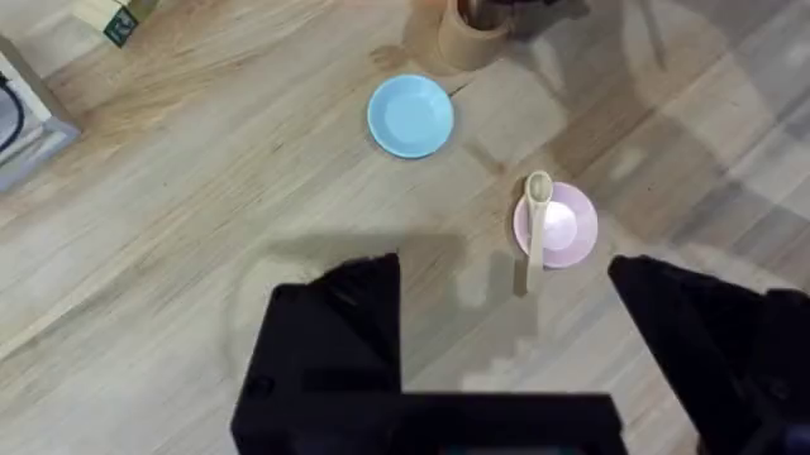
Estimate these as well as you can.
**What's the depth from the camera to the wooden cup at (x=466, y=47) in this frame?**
16.1 inches

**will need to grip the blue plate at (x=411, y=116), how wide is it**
3.1 inches

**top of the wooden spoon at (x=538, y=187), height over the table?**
0.6 inches

